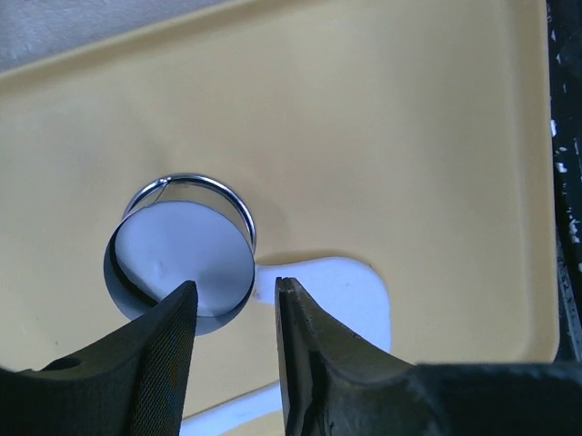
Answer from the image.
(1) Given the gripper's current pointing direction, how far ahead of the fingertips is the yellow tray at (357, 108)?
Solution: The yellow tray at (357, 108) is 6.5 cm ahead.
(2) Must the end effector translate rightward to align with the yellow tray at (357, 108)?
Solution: Yep.
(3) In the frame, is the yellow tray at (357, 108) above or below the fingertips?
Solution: The yellow tray at (357, 108) appears above the fingertips in the frame.
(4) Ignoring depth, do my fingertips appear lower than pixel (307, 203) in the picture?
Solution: Yep.
